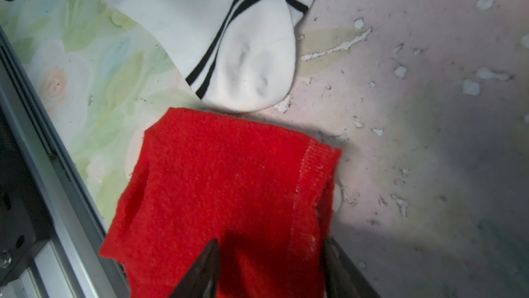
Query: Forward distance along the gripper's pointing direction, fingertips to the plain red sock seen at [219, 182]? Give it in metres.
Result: 0.019 metres.
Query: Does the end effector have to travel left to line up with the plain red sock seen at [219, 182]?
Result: Yes.
